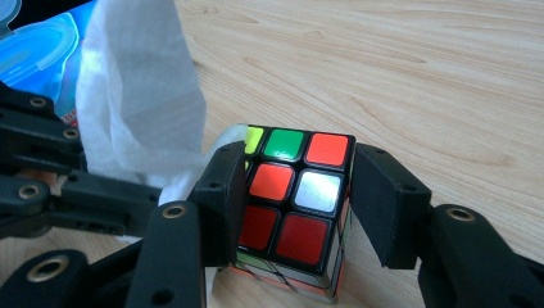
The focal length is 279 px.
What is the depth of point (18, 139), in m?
0.10
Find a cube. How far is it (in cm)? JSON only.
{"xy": [291, 198], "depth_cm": 9.4}
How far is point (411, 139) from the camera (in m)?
0.17
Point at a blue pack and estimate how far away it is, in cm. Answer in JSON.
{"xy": [44, 49], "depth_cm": 21.3}
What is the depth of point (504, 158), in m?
0.15
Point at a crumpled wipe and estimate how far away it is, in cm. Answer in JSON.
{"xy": [137, 102], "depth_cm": 8.2}
